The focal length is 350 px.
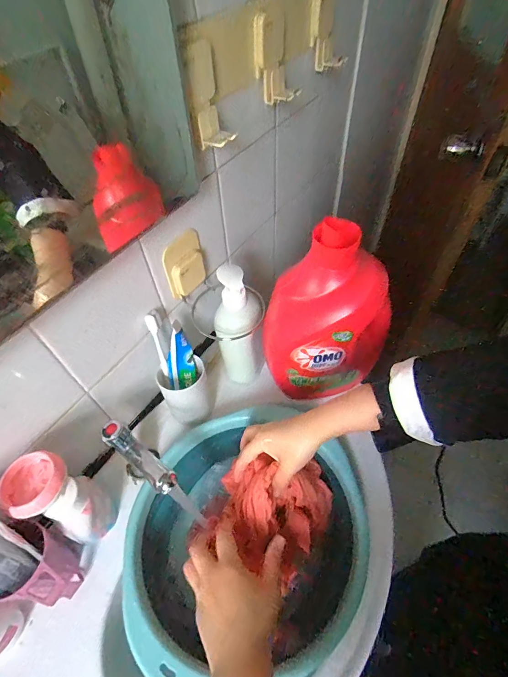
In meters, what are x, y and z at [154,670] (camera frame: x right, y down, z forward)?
(-0.102, 0.342, 0.361)

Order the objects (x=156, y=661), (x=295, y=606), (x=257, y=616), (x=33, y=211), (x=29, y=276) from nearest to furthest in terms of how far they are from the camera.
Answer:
(x=257, y=616), (x=156, y=661), (x=295, y=606), (x=33, y=211), (x=29, y=276)

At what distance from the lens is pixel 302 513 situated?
463 millimetres

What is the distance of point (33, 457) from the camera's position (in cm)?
38.0

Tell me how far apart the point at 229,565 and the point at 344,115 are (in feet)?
2.58

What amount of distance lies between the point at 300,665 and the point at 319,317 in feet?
1.24

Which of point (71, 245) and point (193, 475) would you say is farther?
point (71, 245)

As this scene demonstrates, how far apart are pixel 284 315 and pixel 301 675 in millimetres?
391

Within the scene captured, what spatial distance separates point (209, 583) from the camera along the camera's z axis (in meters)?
0.34

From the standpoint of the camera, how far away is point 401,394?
368mm

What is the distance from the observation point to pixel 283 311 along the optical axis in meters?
0.46

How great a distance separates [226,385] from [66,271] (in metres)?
0.34

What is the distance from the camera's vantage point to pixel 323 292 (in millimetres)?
396

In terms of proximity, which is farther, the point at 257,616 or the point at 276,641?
the point at 276,641

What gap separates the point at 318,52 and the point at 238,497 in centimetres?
64.4

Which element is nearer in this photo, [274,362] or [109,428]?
[109,428]

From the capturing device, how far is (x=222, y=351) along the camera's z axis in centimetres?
59.1

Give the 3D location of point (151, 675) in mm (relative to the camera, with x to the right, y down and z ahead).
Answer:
(-105, 345, 359)

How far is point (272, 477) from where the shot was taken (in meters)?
0.42

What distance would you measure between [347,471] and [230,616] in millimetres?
243

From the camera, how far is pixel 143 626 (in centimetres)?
38.5

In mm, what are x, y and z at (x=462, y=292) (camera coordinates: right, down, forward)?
(420, -94, 706)

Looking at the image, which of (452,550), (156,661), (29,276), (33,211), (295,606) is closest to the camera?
(156,661)
